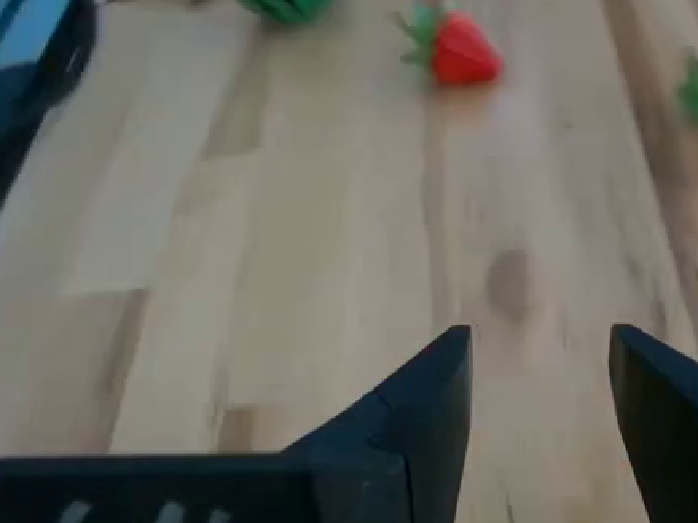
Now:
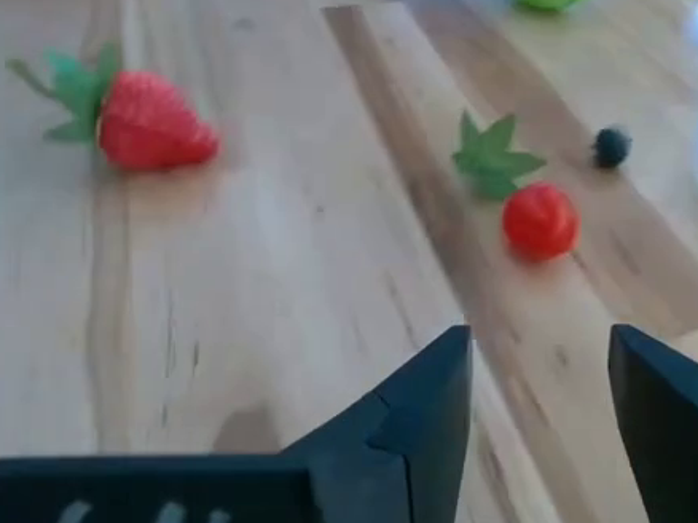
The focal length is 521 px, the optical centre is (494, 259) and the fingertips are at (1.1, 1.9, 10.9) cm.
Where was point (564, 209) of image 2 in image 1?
out of view
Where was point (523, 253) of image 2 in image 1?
out of view
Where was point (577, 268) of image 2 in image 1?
out of view
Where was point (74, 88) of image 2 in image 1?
[424, 29]
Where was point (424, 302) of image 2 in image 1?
[635, 206]
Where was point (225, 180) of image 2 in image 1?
[505, 96]
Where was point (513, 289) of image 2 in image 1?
out of view
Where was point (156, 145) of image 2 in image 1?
[466, 68]
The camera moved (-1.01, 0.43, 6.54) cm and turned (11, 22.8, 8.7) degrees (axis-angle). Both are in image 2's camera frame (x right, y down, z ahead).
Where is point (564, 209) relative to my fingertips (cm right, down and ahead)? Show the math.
Match in image 1: out of view, so can't triangulate
Depth by eye ≈ 16.9 cm
Right of the camera = (x - centre x) * depth / focal length = (564 - 494) * 16.9 / 521 = 2.3 cm
Down from the camera = (y - centre y) * depth / focal length = (209 - 259) * 16.9 / 521 = -1.6 cm
From the fingertips = (right, down, depth) - fingertips = (2.3, -1.6, 16.9) - (1.1, 1.9, 10.9) = (1.2, -3.5, 6.0) cm
Between the fingers? no
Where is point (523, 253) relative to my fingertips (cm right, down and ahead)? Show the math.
Match in image 1: out of view, so can't triangulate
Depth by eye ≈ 17.6 cm
Right of the camera = (x - centre x) * depth / focal length = (523 - 494) * 17.6 / 521 = 1.0 cm
Down from the camera = (y - centre y) * depth / focal length = (253 - 259) * 17.6 / 521 = -0.2 cm
From the fingertips = (right, down, depth) - fingertips = (1.0, -0.2, 17.6) - (1.1, 1.9, 10.9) = (-0.1, -2.1, 6.7) cm
Between the fingers? no
